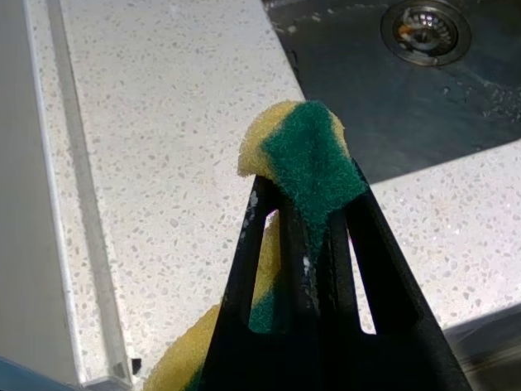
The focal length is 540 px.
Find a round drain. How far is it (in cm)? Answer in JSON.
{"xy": [426, 32], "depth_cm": 67.8}
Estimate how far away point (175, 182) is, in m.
0.344
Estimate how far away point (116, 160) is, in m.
0.355
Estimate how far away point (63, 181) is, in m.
0.310
